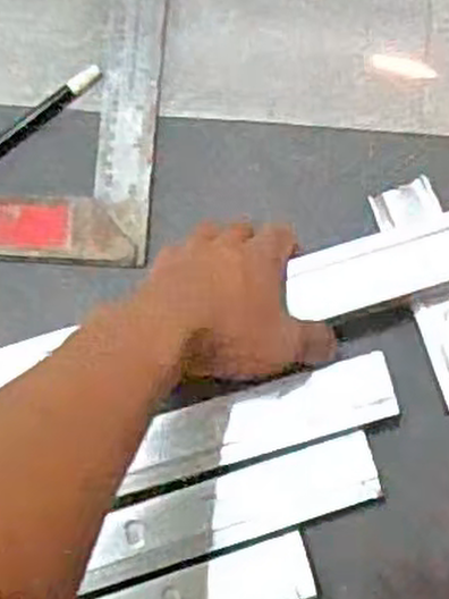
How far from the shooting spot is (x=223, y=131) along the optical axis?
1.915 ft

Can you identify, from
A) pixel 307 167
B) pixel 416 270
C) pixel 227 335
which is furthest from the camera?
pixel 307 167

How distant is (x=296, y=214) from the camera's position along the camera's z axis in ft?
1.849

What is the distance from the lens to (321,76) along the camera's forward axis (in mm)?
585

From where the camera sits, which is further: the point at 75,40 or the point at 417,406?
the point at 75,40

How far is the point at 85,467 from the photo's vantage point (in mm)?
315

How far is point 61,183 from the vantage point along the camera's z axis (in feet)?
1.894

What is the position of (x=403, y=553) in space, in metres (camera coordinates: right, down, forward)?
(0.109, 0.155, 0.525)

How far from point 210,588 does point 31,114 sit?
0.322m

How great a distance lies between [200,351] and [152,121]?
0.229m

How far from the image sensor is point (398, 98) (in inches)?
22.69

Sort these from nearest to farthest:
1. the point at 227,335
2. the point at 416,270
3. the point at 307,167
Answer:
the point at 227,335, the point at 416,270, the point at 307,167

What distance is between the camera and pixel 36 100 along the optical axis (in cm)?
59.3

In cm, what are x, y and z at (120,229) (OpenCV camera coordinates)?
(-6.6, -4.4, 56.7)

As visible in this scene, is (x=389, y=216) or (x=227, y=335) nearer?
(x=227, y=335)

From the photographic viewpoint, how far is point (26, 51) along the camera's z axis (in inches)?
23.73

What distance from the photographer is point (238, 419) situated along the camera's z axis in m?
0.510

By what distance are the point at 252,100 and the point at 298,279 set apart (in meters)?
0.142

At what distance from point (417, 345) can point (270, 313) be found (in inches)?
5.04

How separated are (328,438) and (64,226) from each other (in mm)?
215

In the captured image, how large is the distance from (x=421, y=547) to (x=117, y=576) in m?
0.185

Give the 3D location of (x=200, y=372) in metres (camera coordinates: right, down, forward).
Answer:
(-0.011, 0.034, 0.406)

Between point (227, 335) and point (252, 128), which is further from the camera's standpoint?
point (252, 128)
